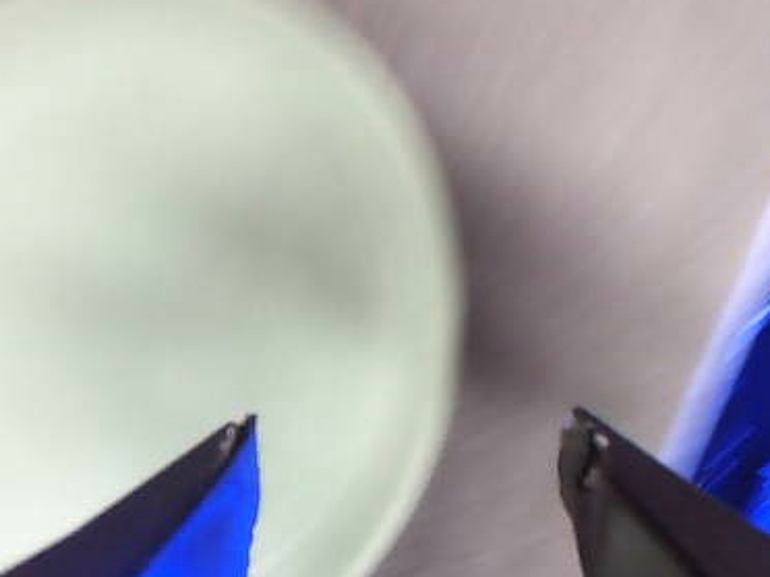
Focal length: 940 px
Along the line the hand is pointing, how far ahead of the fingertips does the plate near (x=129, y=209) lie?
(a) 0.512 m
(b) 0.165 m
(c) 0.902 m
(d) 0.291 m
b

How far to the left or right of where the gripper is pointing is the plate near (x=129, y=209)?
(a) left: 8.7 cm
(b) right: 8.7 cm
a

